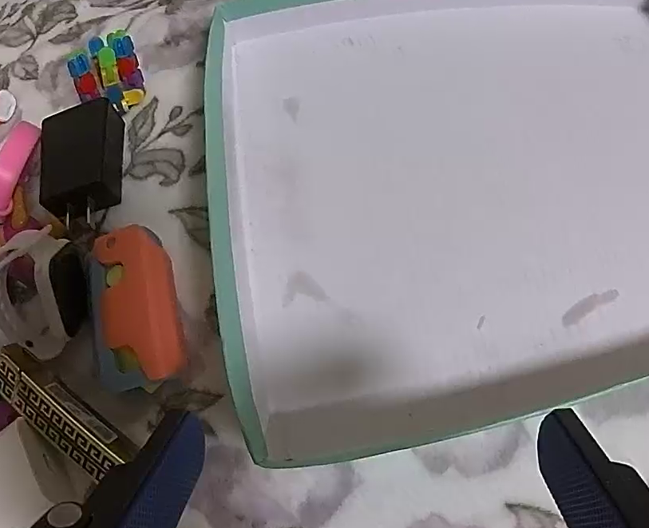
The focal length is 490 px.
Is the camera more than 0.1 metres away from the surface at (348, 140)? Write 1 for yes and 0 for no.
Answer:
1
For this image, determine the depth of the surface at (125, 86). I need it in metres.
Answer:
0.237
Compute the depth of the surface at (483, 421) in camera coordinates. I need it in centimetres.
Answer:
17.1
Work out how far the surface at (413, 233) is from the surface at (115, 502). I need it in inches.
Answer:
6.2
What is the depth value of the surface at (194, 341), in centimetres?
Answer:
19.9
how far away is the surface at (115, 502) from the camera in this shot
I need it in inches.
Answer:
3.0
